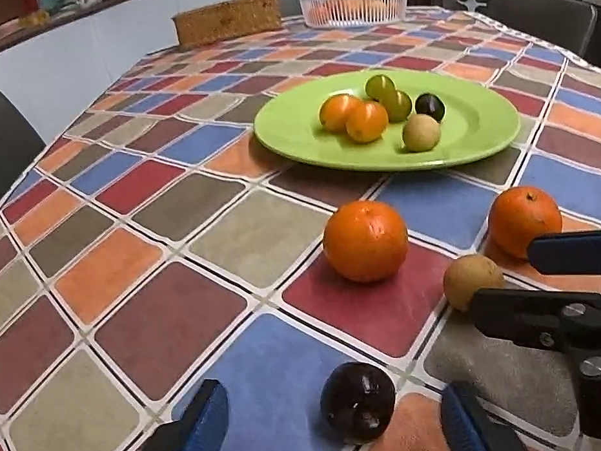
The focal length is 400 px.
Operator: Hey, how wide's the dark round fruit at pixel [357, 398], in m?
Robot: 0.024 metres
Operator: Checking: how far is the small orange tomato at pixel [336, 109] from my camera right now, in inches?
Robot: 11.2 inches
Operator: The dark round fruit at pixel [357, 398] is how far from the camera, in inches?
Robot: 4.9 inches
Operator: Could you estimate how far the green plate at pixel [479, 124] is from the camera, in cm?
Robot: 28.4 centimetres
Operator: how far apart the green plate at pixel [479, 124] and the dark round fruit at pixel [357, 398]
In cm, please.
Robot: 25.3 centimetres
